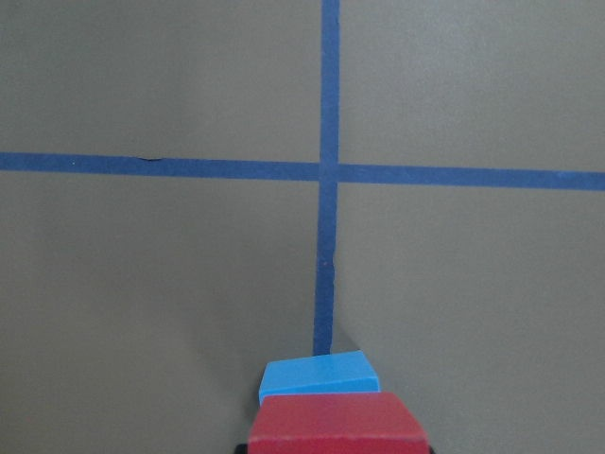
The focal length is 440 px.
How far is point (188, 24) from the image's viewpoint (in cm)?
23.8

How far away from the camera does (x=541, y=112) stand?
9.23 inches

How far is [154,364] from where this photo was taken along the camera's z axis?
0.229m

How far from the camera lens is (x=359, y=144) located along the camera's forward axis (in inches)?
9.22

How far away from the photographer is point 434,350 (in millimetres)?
229

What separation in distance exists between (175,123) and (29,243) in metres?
0.100

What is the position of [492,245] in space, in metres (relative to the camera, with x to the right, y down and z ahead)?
(0.100, 0.009, 0.231)

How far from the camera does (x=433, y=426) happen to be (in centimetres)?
22.7

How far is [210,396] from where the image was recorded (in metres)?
0.228

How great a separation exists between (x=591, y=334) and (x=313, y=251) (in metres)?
0.152

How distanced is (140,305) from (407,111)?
0.175 metres

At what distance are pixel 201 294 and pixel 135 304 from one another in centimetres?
3.5

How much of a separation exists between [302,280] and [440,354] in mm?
82

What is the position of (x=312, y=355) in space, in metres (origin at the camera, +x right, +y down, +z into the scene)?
(0.005, 0.066, 0.229)

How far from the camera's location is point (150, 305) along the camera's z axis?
0.230 m

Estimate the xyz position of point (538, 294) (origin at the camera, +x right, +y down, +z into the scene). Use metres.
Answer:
(0.124, 0.035, 0.230)

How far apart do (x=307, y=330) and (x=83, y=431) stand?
0.128m

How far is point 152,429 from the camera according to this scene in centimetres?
22.7
